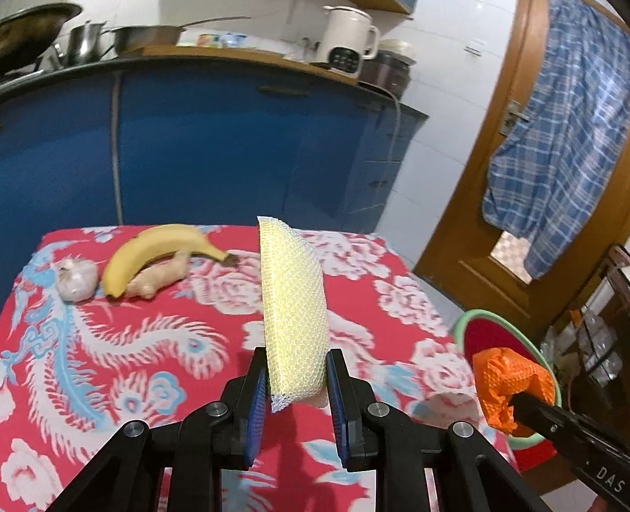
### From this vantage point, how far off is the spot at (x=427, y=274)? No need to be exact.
About 140 centimetres.

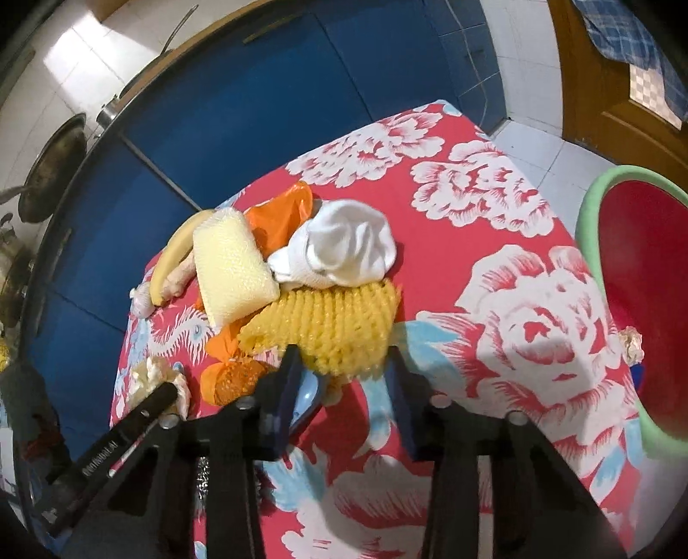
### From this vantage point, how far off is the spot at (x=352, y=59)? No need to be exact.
About 46 centimetres.

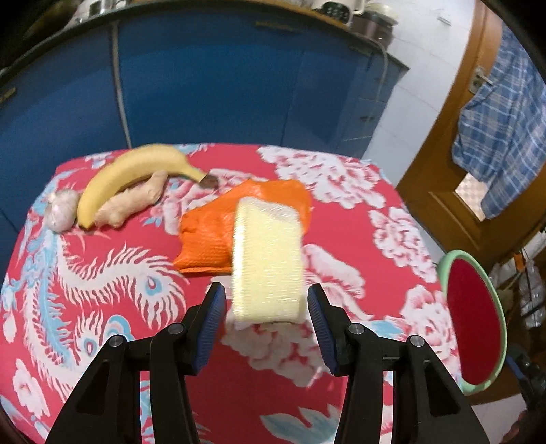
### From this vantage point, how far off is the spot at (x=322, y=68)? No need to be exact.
About 50 centimetres.

